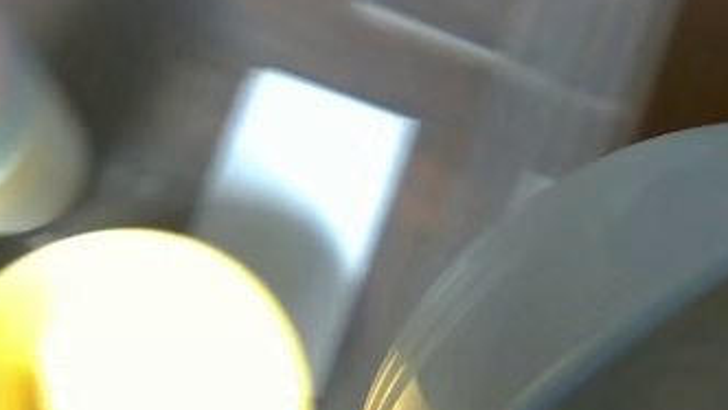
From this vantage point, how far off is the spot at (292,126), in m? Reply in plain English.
Seen from the camera, the spot at (292,126) lies at a depth of 0.305 meters.
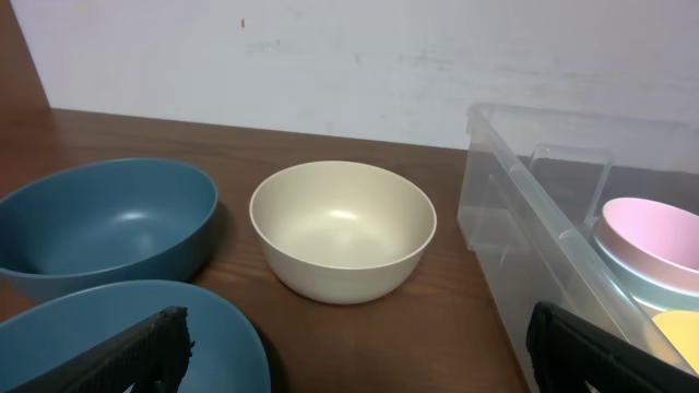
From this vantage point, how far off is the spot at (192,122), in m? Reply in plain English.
Seen from the camera, the spot at (192,122) lies at a depth of 0.624 meters.
